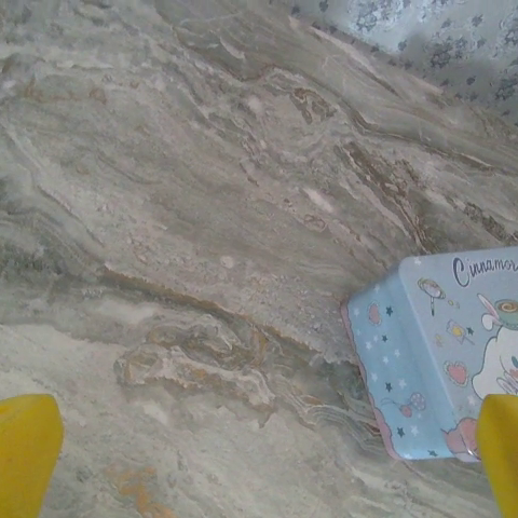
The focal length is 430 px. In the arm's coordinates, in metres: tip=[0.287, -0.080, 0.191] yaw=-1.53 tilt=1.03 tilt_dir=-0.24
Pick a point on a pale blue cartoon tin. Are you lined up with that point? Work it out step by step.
Pale blue cartoon tin: at (457, 328)
Where the gripper would land, going straight down: (138, 468)
Error right in the image ≈ 0.179 m
Error up in the image ≈ 0.082 m
Image right, in the arm's axes = (cos(yaw), sin(yaw)) = (cos(-1.53), sin(-1.53)) = (0.041, -0.999)
Image up, in the arm's axes = (-sin(yaw), cos(yaw)) = (0.999, 0.041)
Move = error right * image right + error up * image up = 0.179 * (0.041, -0.999) + 0.082 * (0.999, 0.041) = (0.089, -0.175) m
Target = tip + move = (0.287, -0.080) + (0.089, -0.175) = (0.376, -0.255) m
Length of the move = sqrt(0.089^2 + (-0.175)^2) = 0.196 m
Lined up (within 0.02 m)? 0.196 >= 0.02, so no
